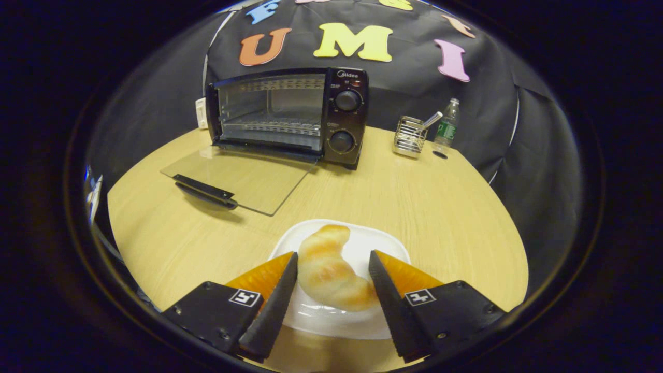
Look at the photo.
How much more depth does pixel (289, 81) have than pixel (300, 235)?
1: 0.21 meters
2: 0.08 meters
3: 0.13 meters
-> 2
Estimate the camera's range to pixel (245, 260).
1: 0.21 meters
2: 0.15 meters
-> 2
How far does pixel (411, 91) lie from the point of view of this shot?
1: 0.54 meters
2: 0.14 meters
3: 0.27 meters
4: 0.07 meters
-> 1
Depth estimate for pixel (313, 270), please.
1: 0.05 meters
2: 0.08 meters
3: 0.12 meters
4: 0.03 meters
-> 3
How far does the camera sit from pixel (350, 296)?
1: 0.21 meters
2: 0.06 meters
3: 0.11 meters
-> 3
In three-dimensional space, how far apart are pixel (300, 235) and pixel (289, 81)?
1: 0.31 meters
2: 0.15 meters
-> 1
